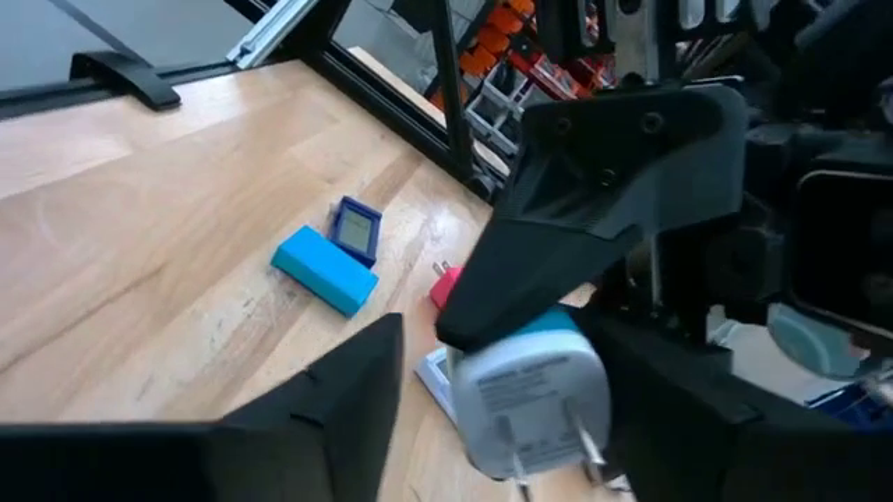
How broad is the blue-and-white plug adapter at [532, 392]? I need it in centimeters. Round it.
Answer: Somewhere near 3 centimeters.
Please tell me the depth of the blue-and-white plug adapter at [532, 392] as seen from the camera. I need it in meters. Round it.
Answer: I'd say 0.08 meters.
